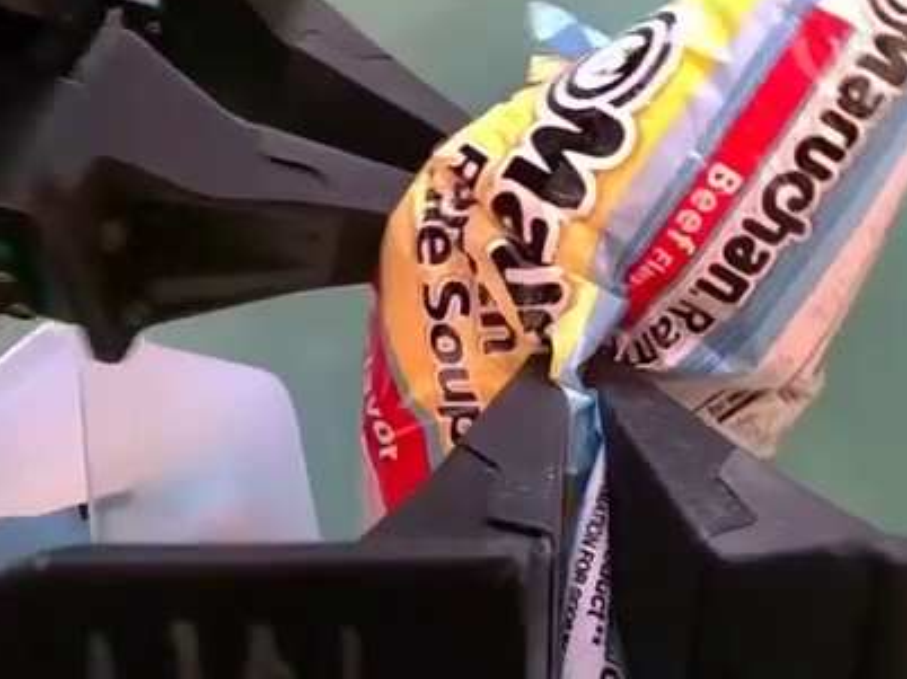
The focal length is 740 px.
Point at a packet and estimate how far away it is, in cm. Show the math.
Location: (641, 224)
Edges: (499, 106), (867, 268)
Span in the image = √((867 - 499)² + (268 - 106)²) = 402 px
True span ≈ 5.6 cm
Depth = focal length × true span / span in the image = 740 × 5.6 / 402 = 10.3 cm
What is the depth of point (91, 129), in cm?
9.7
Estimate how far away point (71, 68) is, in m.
0.100
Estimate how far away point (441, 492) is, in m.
0.066
